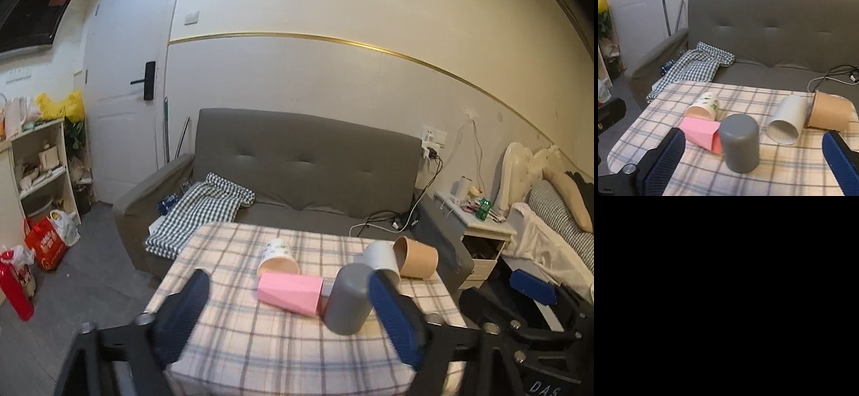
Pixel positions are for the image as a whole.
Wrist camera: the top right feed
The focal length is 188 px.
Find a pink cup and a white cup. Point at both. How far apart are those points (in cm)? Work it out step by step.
Pink cup: pixel (702, 129), depth ~ 34.9 cm
White cup: pixel (787, 119), depth ~ 35.4 cm
Difference in the image plane ~ 16.6 cm
Depth difference = 35.4 - 34.9 = 0.5 cm
Straight-line distance = sqrt(difference in the image plane**2 + depth difference**2) = sqrt(16.6**2 + 0.5**2) = 16.6 cm
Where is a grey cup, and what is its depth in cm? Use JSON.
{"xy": [739, 142], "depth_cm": 27.9}
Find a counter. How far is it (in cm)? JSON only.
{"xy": [785, 182], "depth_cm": 30.3}
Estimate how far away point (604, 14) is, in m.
1.368
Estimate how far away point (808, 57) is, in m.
1.024
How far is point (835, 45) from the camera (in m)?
0.957
